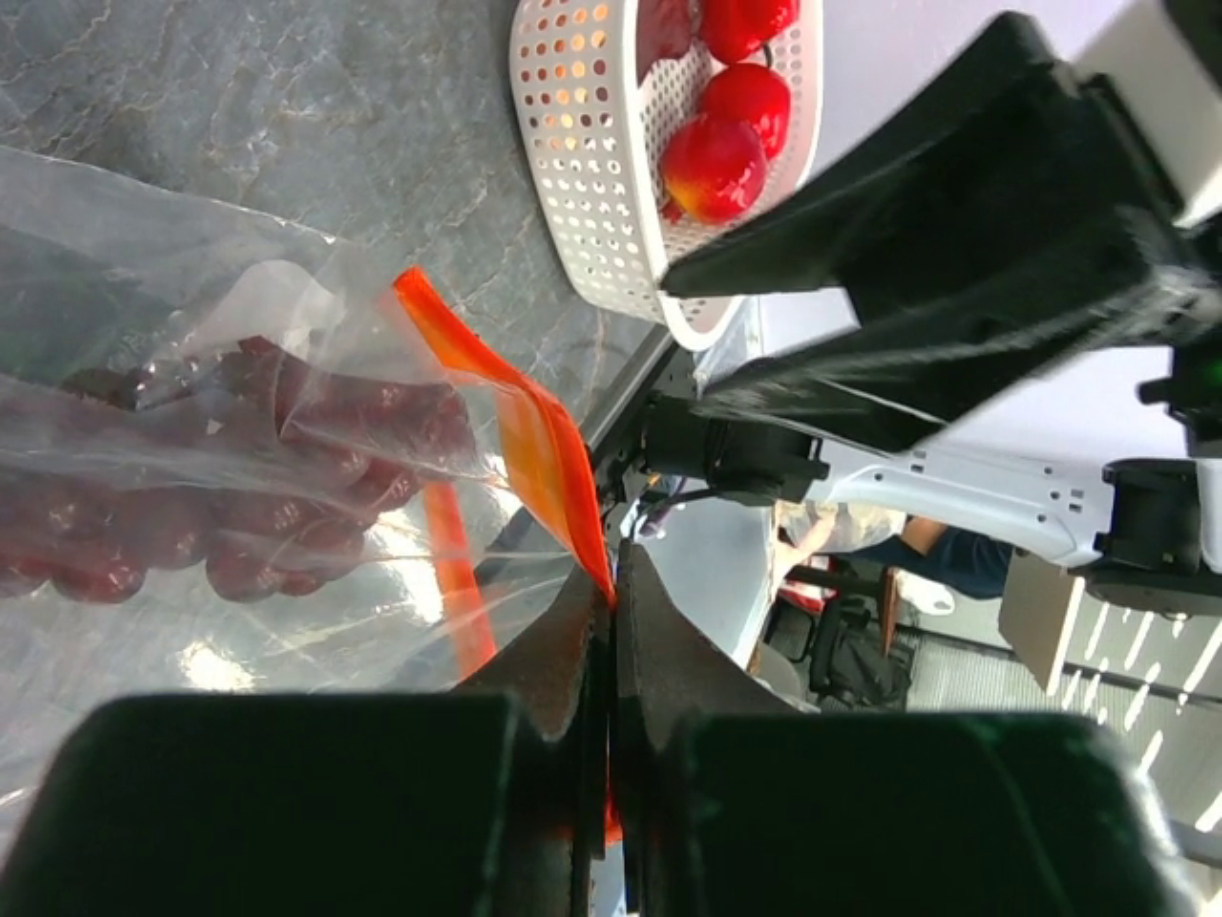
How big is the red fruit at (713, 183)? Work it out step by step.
Physical size ~ 7.3 cm
Opposite edges: (713, 117), (713, 222)
Apparent size = 222 - 117 = 105 px
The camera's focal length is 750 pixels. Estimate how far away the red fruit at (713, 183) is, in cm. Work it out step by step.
Distance from the camera = focal length * physical size / apparent size = 750 * 7.3 / 105 = 52.1 cm
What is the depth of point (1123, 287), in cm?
17.4
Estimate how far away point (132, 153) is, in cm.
23.7
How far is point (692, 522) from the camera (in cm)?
76.4
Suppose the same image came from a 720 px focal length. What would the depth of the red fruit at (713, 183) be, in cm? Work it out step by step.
Distance from the camera = focal length * physical size / apparent size = 720 * 7.3 / 105 = 50.1 cm
